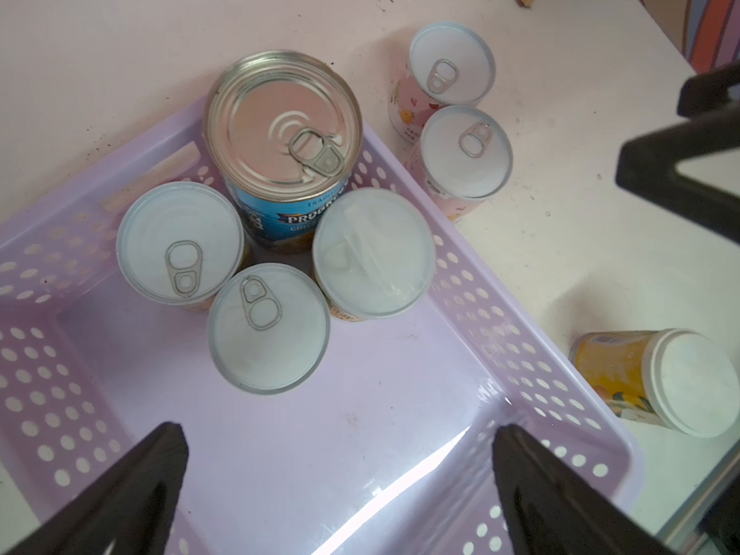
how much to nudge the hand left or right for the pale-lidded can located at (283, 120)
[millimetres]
Best guess: 30 millimetres to the left.

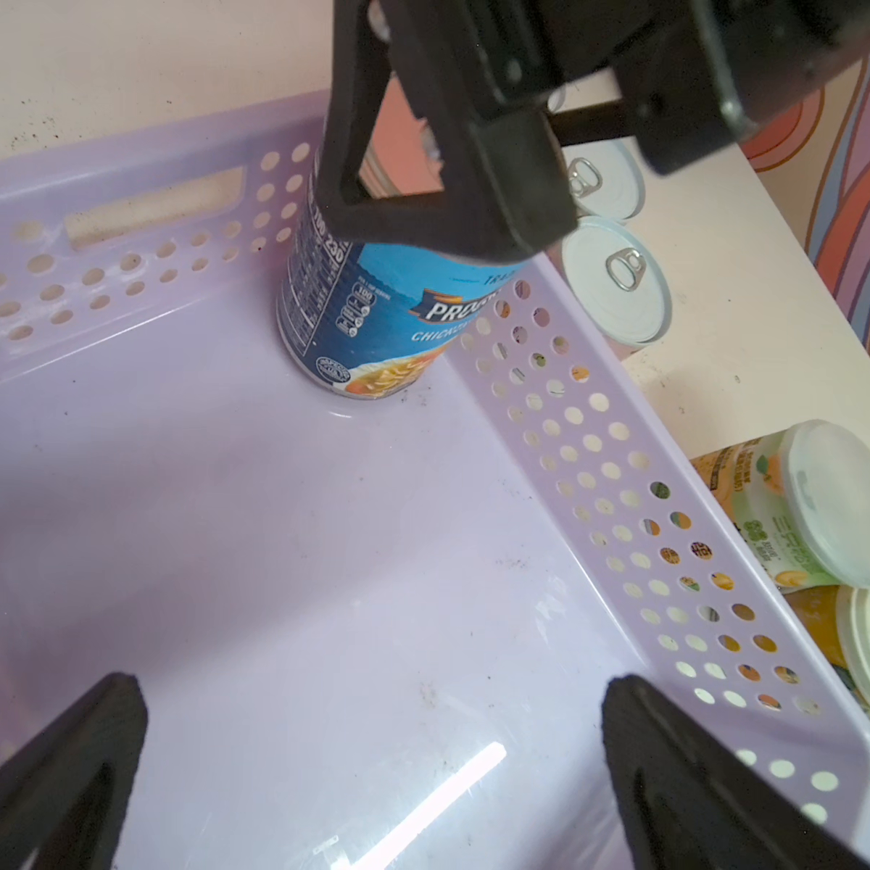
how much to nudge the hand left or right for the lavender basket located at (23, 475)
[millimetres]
Best guess: 134 millimetres to the left.

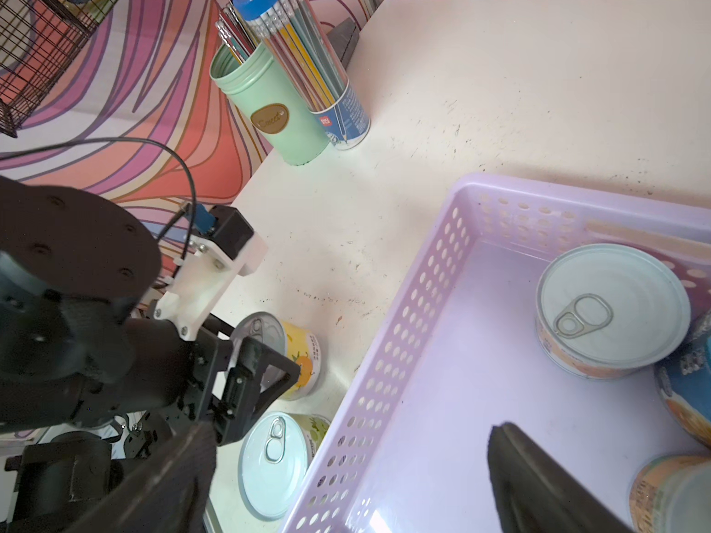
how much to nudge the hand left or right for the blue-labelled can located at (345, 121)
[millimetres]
Best guess: 19 millimetres to the left.

